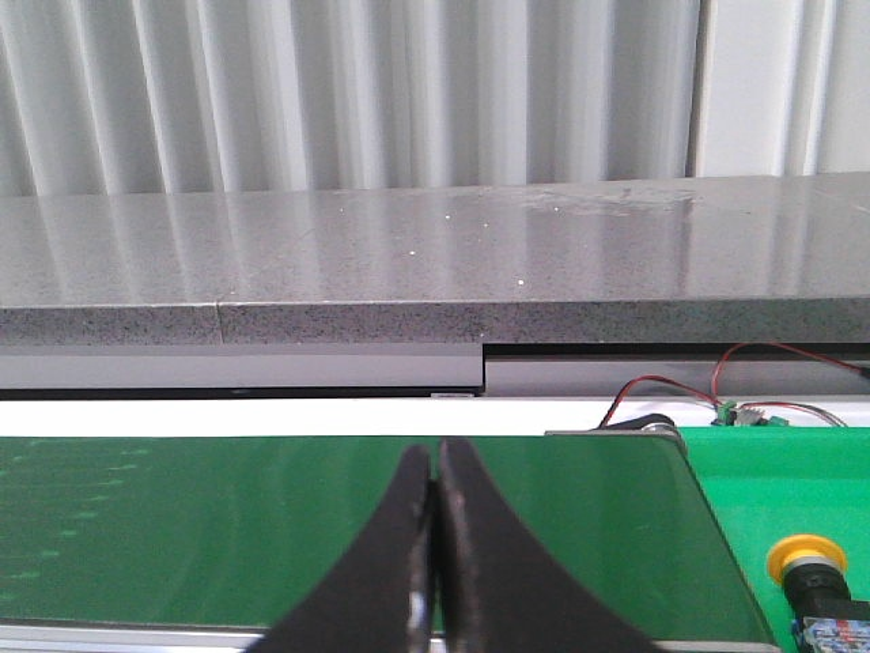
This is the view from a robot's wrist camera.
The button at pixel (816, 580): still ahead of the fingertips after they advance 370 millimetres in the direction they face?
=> No
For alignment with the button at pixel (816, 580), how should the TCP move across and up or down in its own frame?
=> Shift 7.3 inches right and 6.7 inches down.
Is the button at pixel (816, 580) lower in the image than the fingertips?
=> Yes.
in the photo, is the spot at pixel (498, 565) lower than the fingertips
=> Yes.
